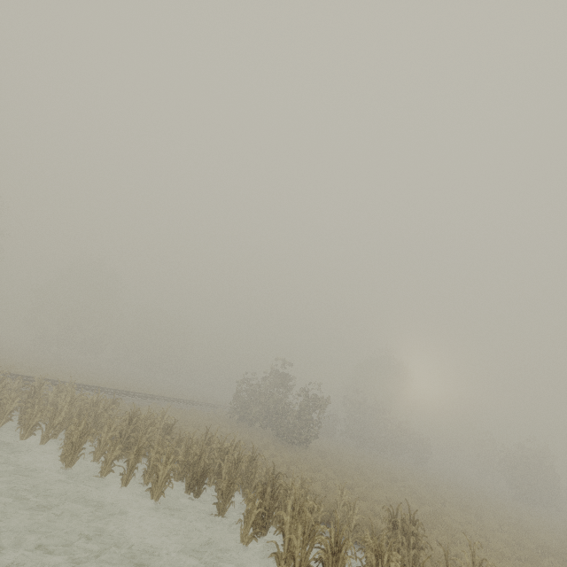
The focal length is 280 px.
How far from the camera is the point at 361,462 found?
26.7 metres

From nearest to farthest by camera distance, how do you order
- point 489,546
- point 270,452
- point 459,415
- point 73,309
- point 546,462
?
point 489,546, point 270,452, point 546,462, point 73,309, point 459,415

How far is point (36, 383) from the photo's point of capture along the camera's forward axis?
1434cm

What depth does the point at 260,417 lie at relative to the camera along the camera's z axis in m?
26.7

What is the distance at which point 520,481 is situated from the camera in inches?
1216

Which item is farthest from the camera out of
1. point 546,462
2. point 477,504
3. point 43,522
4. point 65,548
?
point 546,462

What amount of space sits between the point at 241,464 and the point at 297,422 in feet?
47.1

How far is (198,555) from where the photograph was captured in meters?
7.22

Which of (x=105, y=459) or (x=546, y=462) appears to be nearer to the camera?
(x=105, y=459)

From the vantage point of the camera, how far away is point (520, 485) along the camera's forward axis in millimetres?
31438

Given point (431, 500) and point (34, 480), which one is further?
point (431, 500)

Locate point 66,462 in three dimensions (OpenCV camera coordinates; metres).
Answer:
(-7.16, 5.91, 9.34)

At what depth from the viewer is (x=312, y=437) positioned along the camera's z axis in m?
24.1

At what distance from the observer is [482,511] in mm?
18969

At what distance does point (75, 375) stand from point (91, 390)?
11123 millimetres

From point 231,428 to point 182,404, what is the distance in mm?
8514

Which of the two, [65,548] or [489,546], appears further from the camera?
[489,546]

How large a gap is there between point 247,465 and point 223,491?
213 centimetres

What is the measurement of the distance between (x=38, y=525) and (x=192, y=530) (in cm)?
376
